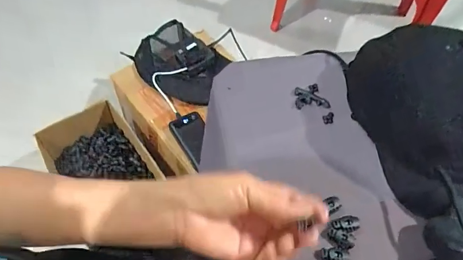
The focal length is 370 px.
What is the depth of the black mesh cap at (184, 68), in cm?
90.2
